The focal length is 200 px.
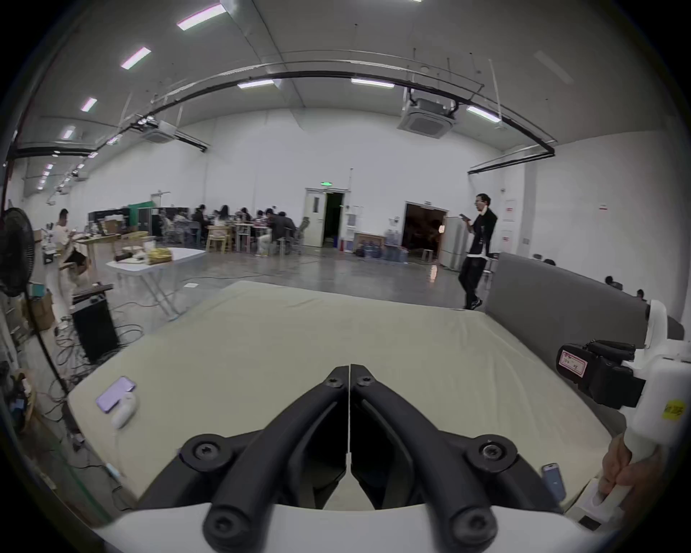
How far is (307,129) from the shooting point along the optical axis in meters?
6.096

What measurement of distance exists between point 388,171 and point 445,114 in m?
3.788

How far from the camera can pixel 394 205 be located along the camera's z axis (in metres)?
6.783

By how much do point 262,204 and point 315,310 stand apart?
699.9 cm

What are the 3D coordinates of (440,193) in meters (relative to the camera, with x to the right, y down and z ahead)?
(3.460, -3.067, 6.584)

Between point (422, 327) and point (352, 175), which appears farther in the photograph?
point (352, 175)

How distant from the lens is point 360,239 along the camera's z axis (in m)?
6.704

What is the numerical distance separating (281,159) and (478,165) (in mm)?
7351

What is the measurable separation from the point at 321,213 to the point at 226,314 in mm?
6494

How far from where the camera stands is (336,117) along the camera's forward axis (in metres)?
5.951

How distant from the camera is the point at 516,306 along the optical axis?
103.4cm

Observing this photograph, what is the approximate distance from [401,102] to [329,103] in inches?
97.06

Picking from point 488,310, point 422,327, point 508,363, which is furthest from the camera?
point 488,310

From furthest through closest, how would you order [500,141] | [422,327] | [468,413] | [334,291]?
[500,141] > [334,291] > [422,327] > [468,413]

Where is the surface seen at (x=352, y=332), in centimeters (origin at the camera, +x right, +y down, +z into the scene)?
(3.0, 26.9, 97.8)

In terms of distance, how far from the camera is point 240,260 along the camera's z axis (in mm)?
4205

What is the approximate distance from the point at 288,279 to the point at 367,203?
456.4 cm

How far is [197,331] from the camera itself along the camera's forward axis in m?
0.741

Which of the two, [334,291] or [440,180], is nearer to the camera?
[334,291]

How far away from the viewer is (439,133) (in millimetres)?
3314

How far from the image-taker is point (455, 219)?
6.026 meters

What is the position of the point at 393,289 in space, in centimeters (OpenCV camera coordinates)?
(88.9, 22.8, 375.4)

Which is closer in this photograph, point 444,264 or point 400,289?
point 400,289
